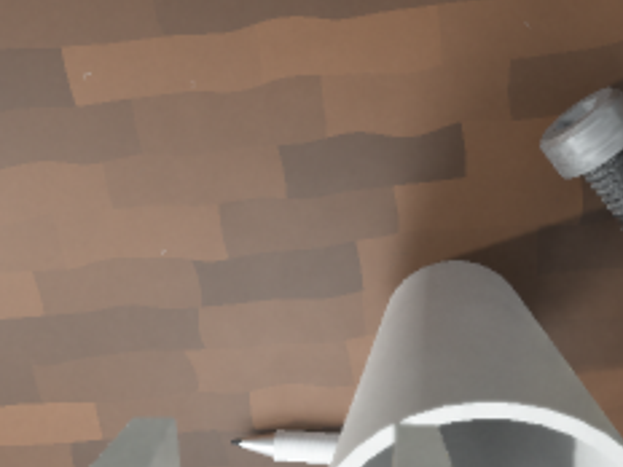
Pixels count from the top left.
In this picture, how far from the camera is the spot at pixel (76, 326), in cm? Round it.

About 23 cm from the camera.

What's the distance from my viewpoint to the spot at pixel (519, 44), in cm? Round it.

18 cm from the camera.

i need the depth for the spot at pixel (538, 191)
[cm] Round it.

Around 19 cm.

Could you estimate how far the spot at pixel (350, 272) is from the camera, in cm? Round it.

I'd estimate 21 cm.

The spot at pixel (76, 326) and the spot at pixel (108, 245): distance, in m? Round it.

Just about 0.03 m.

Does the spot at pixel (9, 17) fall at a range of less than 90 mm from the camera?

no

